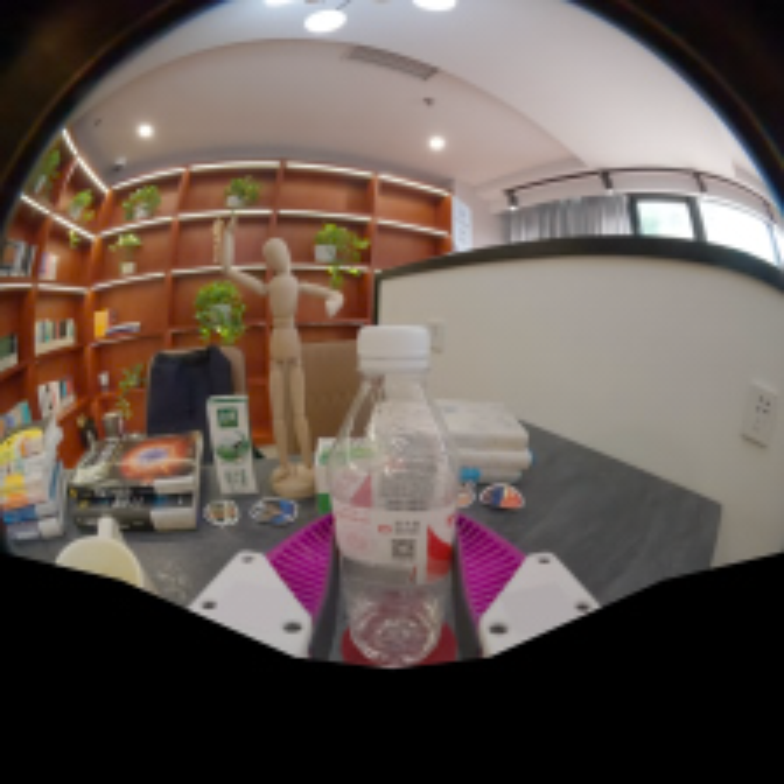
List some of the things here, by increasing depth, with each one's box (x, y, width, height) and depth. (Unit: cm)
1. wooden mannequin figure: [214, 217, 129, 283], 32.6 cm
2. green white carton: [206, 396, 53, 98], 33.6 cm
3. round sticker: [480, 483, 45, 28], 37.0 cm
4. chair: [147, 346, 98, 116], 78.4 cm
5. white wall socket: [427, 318, 17, 36], 96.1 cm
6. chair: [284, 340, 76, 115], 99.4 cm
7. green potted plant: [224, 175, 38, 35], 167.3 cm
8. green potted plant: [196, 280, 49, 63], 180.0 cm
9. green potted plant: [315, 224, 56, 63], 204.2 cm

